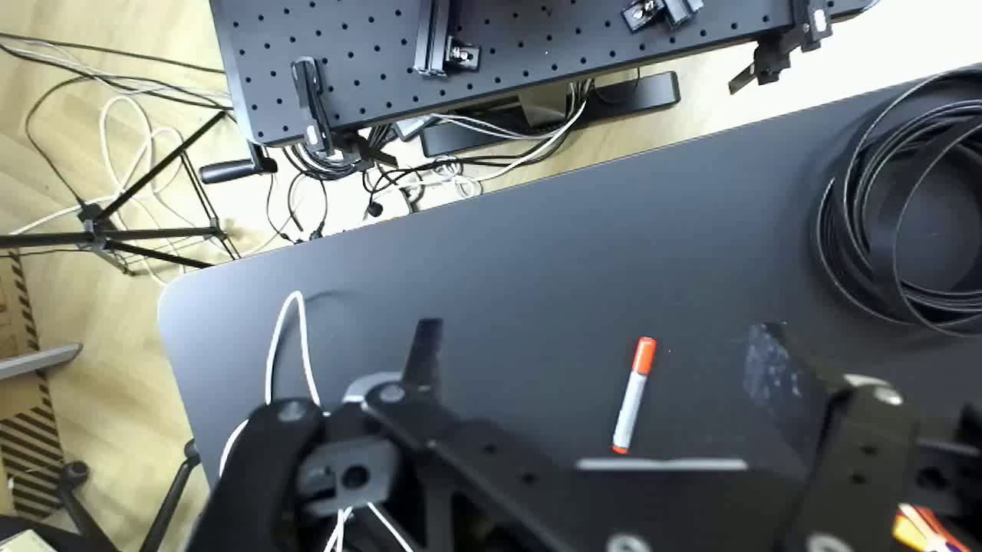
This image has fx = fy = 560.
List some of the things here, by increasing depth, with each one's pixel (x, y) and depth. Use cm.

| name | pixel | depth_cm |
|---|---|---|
| black cable coil | [862, 208] | 53.0 |
| red and white marker | [643, 360] | 60.1 |
| black perforated metal board | [365, 49] | 62.6 |
| black tripod | [99, 235] | 123.8 |
| cardboard box | [31, 454] | 158.9 |

